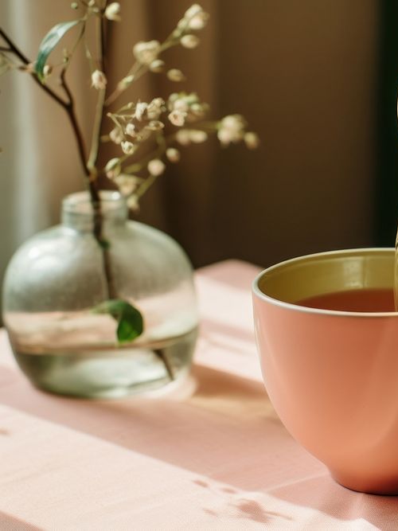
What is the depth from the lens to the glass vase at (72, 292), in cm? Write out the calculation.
Opposite edges: (101, 191), (99, 397)
Physical size across the line of sight ≈ 10.1 cm
Size in pixels = √((101 − 99)² + (397 − 191)²) = 206 px
Focal length ≈ 2020 px
Distance from the camera = focal length × physical size / size in pixels = 2020 × 10.1 / 206 = 99.0 cm
